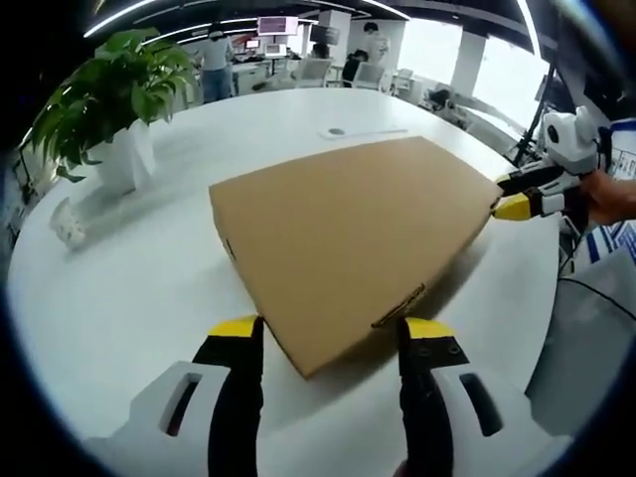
Prompt: Estimate how far from the lens the spot at pixel column 484, row 349 is.
Response: 160 mm, roughly.

Prompt: Estimate how far from the lens the shoe box at column 353, row 243 is.
Response: 130 mm, roughly.

Prompt: Estimate how far from the lens the spot at pixel column 324, row 228 is.
Response: 136 mm, roughly.

Prompt: Estimate how far from the lens the spot at pixel column 178, row 117 is.
Response: 567 mm, roughly.

